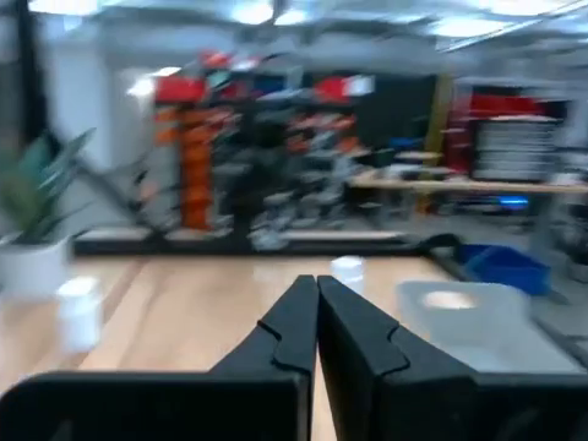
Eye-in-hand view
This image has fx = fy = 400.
The surface at column 298, row 286 is at a depth of 0.10 metres.
Along the camera's viewing axis, the surface at column 464, row 272 is 0.68 metres out.
Along the camera's viewing axis, the surface at column 586, row 275 is 3.16 metres out.
Between the surface at column 177, row 359 and the surface at column 173, row 167, the greater distance from the camera belongs to the surface at column 173, row 167.
The estimated depth of the surface at column 521, row 128 from the camera is 2.54 metres.
From the viewpoint of this photo, the surface at column 406, row 60 is 5.02 metres away.
The surface at column 177, row 359 and the surface at column 298, row 286 sit about 0.38 metres from each other.
